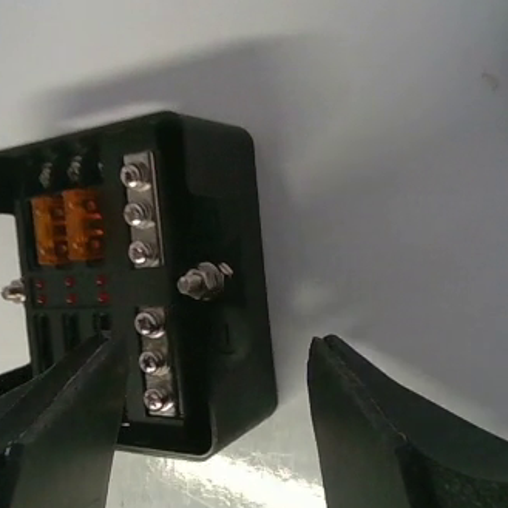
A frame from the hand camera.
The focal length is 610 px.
Please check if the fingers are aligned to the fuse box at <118, 286> within 0.5 in.
=> no
Tell me how much farther the gripper must advance to line up with the fuse box at <118, 286>.
=> 0.8 in
